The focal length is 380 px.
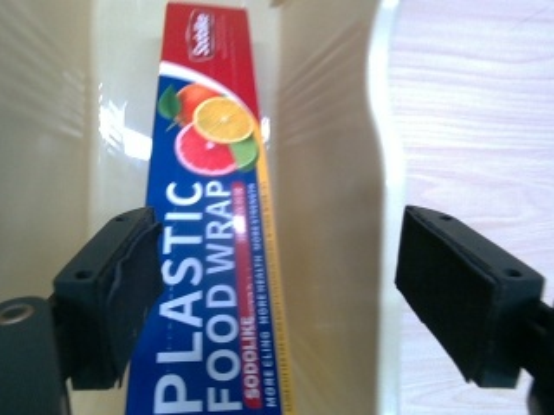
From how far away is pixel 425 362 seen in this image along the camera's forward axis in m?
0.339

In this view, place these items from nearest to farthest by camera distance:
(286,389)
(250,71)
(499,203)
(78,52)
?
(286,389) < (250,71) < (78,52) < (499,203)

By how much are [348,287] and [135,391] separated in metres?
0.099

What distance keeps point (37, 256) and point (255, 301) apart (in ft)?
0.398

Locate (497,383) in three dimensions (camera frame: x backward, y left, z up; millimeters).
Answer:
(-77, -43, -34)

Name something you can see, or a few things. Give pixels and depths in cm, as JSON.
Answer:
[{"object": "plastic food wrap box", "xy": [210, 260], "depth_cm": 14.1}]

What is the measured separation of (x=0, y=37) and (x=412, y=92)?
11.36 inches

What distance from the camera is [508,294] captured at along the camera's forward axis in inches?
2.82

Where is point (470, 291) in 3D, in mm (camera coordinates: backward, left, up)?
(-79, -38, -17)

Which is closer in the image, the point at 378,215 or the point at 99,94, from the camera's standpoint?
the point at 378,215

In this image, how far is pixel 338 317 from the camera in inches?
7.21

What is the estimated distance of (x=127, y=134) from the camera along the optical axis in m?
0.266

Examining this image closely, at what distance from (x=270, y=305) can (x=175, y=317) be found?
0.034m

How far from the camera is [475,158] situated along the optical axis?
1.118 feet

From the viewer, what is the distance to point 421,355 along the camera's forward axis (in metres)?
0.338

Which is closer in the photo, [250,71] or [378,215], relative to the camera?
[378,215]

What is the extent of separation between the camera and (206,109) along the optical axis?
0.181 m

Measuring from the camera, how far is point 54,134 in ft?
0.649
